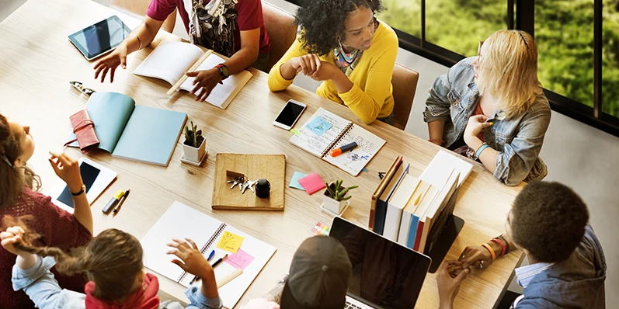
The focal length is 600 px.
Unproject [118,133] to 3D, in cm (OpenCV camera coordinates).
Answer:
(-71, -8, 224)

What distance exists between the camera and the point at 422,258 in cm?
166

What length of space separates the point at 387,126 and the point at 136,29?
115cm

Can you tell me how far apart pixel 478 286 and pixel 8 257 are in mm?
1460

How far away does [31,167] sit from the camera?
83.5 inches

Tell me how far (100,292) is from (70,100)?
3.46 feet

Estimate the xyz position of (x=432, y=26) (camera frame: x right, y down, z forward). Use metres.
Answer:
(0.78, -0.81, 3.79)

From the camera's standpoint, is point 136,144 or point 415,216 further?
point 136,144

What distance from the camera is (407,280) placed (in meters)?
1.73

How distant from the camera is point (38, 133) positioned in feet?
7.31

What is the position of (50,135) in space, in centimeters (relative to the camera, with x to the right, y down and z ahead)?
(-97, -7, 223)

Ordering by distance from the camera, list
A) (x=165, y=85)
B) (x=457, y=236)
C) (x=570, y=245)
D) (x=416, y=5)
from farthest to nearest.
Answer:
1. (x=416, y=5)
2. (x=165, y=85)
3. (x=457, y=236)
4. (x=570, y=245)

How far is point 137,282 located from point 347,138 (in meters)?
0.99

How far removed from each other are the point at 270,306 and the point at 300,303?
0.33 m

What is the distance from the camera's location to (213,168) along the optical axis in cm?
217

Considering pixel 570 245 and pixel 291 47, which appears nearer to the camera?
pixel 570 245

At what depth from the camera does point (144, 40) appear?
2565mm

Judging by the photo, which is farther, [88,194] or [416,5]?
[416,5]

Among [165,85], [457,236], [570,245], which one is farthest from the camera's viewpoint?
[165,85]

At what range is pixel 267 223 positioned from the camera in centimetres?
202

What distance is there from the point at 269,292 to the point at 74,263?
0.57 metres

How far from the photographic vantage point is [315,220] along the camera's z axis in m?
2.04

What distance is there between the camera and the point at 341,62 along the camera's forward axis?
99.2 inches
